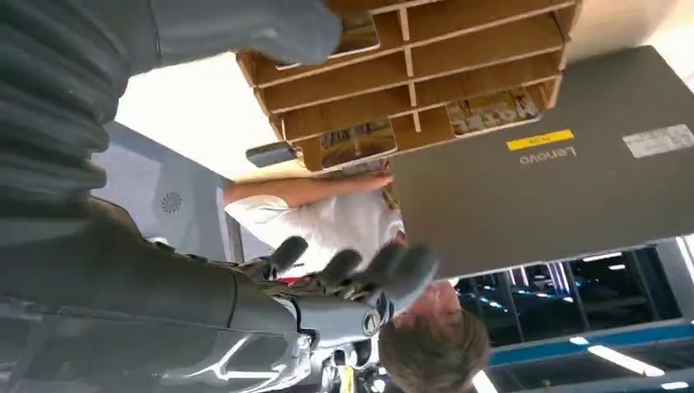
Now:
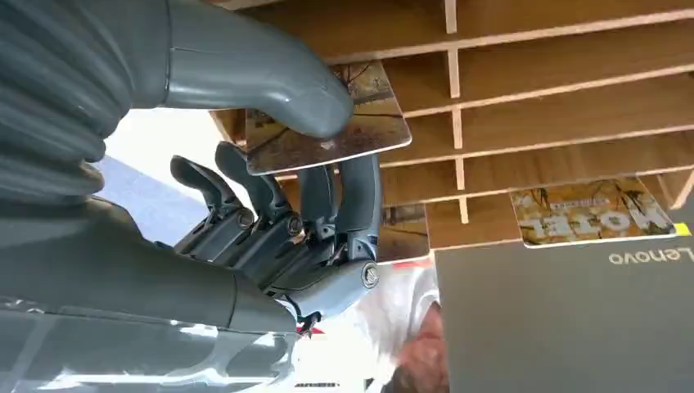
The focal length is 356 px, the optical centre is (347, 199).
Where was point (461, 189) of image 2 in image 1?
[414, 105]
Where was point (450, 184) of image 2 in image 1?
[405, 103]
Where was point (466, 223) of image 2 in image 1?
[419, 131]
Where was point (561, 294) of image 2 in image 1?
[489, 188]
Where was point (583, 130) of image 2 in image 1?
[487, 57]
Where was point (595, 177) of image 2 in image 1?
[498, 89]
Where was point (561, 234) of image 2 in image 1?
[476, 126]
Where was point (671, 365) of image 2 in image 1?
[559, 223]
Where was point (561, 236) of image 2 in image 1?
[476, 127]
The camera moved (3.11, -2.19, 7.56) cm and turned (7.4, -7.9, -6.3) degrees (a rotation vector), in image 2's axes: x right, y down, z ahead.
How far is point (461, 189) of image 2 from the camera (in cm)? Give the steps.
Same point in image 1: (414, 105)
Lens distortion: small
With the camera's turn undone = (414, 105) rotated by (-7.4, 7.9, 6.3) degrees = (472, 161)
Disparity in y = 161 - 189 = -28 px
Pixels from centre = 161 - 199 = -38 px
Depth = (focal length * move down - pixels from centre * move ahead) / disparity = (356 * (-2.19) - (-38) * 7.56) / (-28) = (-779.64 - (-287.28)) / (-28) = -492.36 / (-28) = 17.6 cm
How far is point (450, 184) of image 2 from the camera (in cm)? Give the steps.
Same point in image 1: (405, 103)
Lens distortion: small
With the camera's turn undone = (405, 103) rotated by (-7.4, 7.9, 6.3) degrees = (463, 158)
Disparity in y = 158 - 184 = -26 px
Pixels from centre = 158 - 199 = -41 px
Depth = (focal length * move down - pixels from centre * move ahead) / disparity = (356 * (-2.19) - (-41) * 7.56) / (-26) = (-779.64 - (-309.96)) / (-26) = -469.68 / (-26) = 18.1 cm
